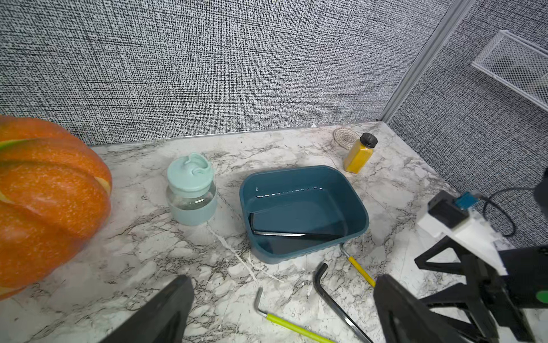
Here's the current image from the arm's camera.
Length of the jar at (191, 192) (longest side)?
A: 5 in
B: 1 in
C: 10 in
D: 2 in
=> A
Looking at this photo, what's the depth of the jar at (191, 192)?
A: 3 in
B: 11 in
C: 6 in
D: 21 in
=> B
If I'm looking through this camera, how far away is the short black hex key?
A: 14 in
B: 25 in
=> A
